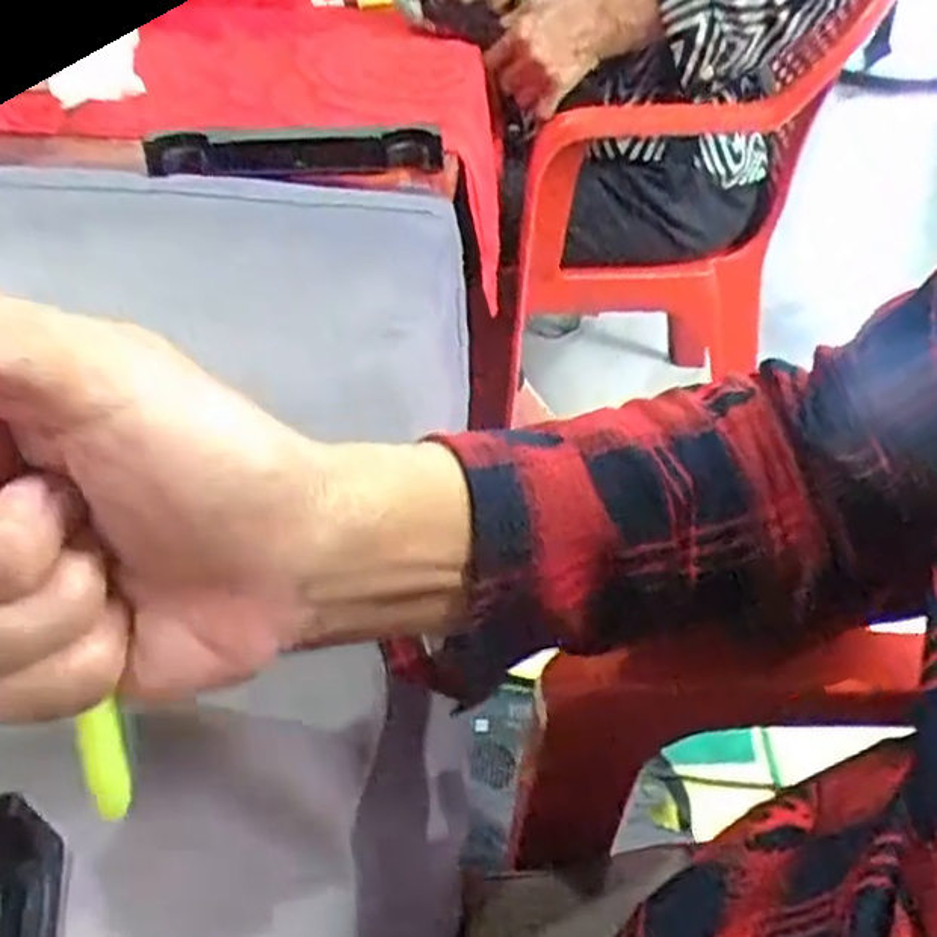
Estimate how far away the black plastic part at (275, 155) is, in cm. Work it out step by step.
Edge pixels: (144, 157), (444, 151)
Actual span ~ 19.7 cm
Apparent span = sqrt((444 - 144)**2 + (157 - 151)**2) = 300 px
Focal length ~ 950 px
Depth = focal length * actual span / apparent span = 950 * 19.7 / 300 = 62.4 cm
